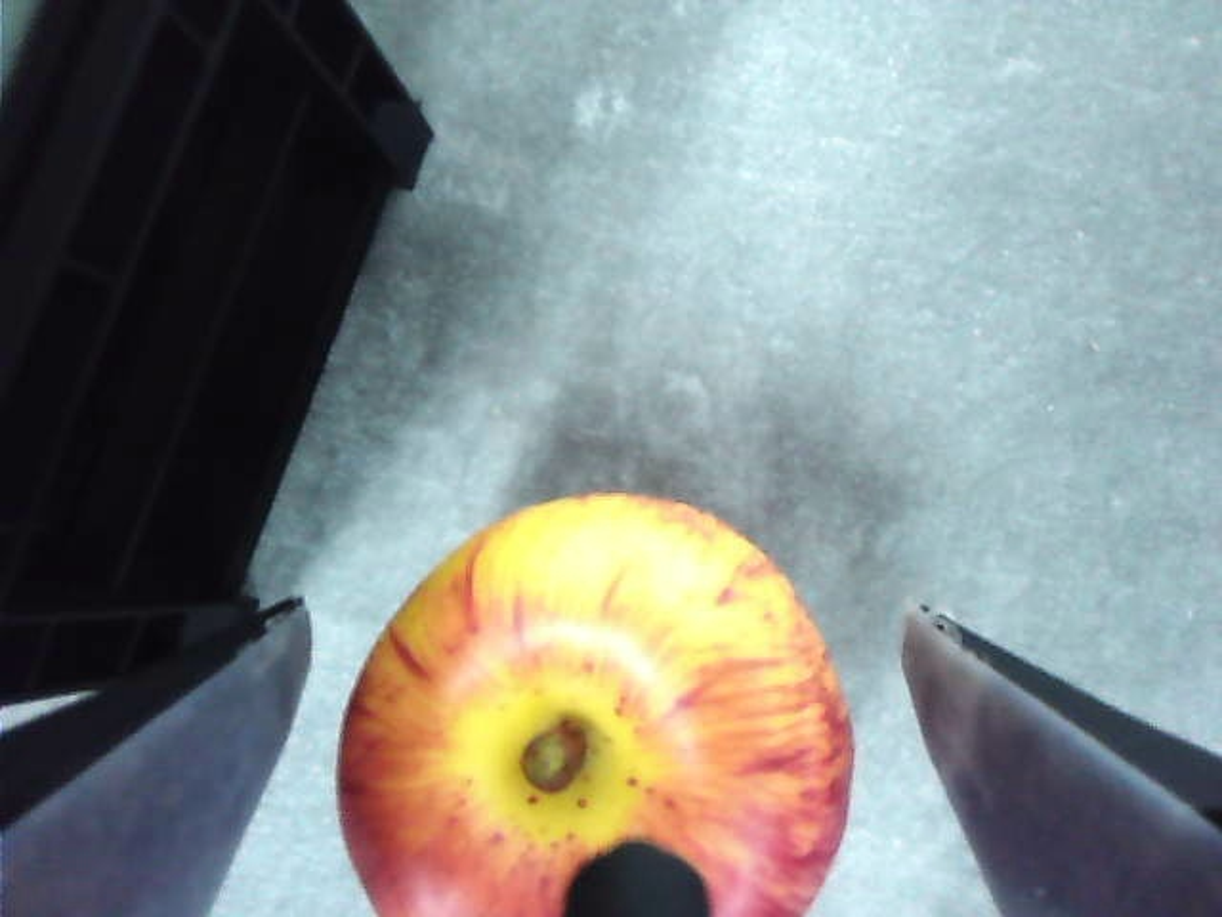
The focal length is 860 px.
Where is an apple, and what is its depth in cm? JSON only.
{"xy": [596, 713], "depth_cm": 10.5}
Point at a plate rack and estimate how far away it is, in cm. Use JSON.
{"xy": [163, 325], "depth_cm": 13.2}
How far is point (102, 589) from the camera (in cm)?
13.5
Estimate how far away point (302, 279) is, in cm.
16.6
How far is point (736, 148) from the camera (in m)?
0.18
